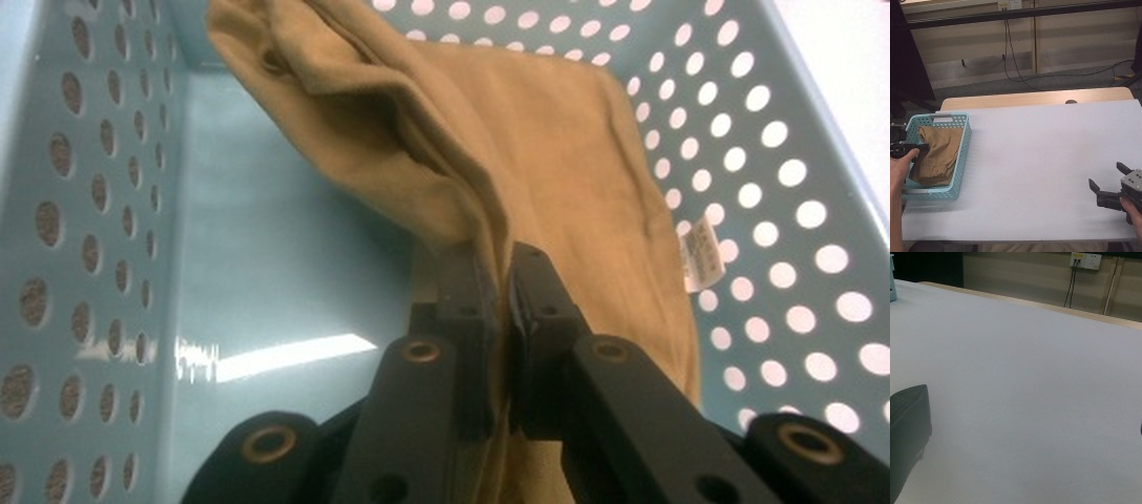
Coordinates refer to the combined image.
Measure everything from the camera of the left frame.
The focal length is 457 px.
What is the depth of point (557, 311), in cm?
7.9
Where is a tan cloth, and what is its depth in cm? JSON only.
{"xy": [505, 135], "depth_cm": 18.9}
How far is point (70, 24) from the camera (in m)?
0.097
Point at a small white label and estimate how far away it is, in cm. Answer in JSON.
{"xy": [702, 259], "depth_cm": 18.0}
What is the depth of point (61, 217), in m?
0.089
